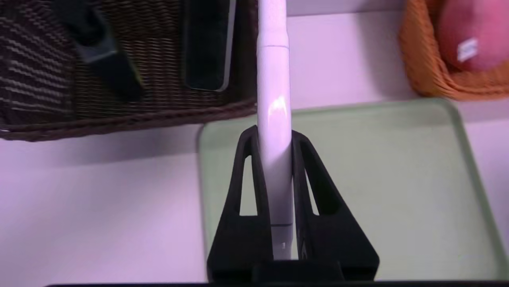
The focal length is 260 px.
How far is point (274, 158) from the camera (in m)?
0.10
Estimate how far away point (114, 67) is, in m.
0.29
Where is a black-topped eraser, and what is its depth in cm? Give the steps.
Pixel: (112, 66)
Opposite edges: (82, 59), (114, 39)
Apparent size = sqrt((114 - 82)^2 + (59 - 39)^2) = 38 px
Actual size: about 3.9 cm
Depth = focal length * actual size / apparent size = 260 * 3.9 / 38 = 26.7 cm
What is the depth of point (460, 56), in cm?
33.0
